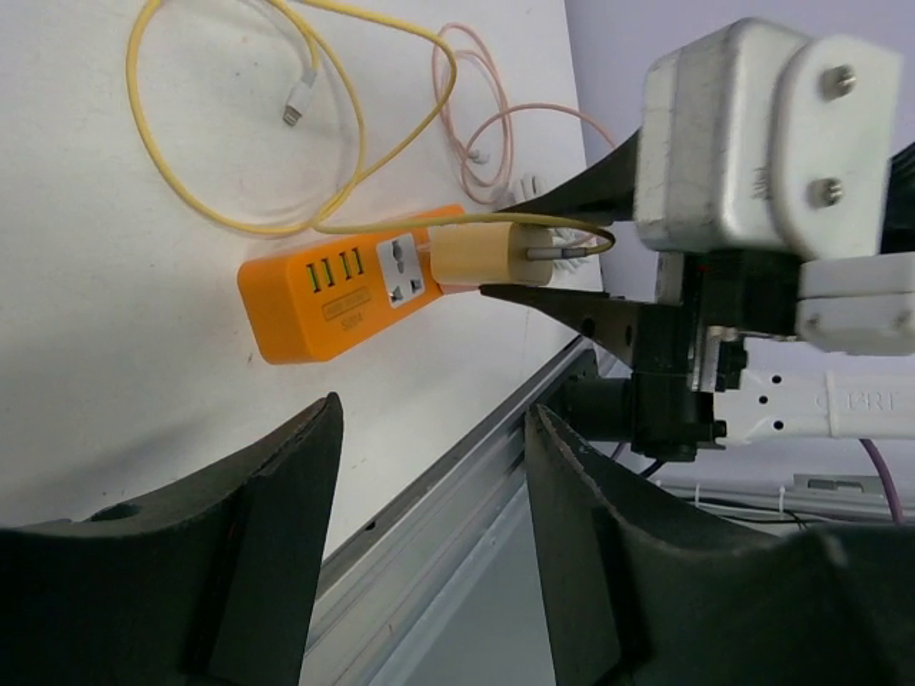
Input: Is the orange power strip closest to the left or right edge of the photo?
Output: left
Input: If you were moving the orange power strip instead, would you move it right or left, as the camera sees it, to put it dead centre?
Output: right
